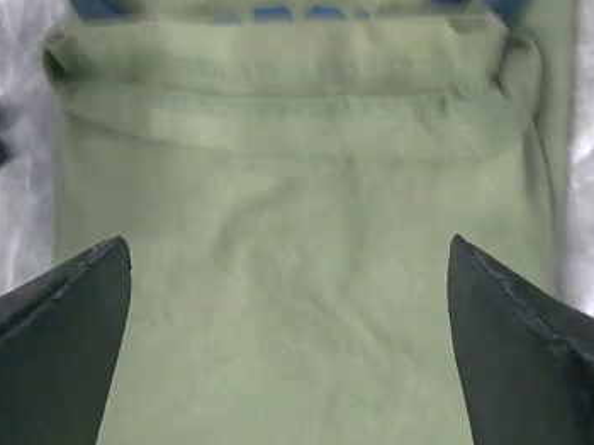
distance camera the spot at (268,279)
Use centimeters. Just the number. 32.2
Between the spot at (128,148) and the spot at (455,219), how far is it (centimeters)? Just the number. 17.5
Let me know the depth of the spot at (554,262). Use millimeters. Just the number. 263
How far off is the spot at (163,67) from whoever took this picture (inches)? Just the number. 13.0
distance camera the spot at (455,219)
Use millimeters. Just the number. 278
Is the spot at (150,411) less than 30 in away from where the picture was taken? yes
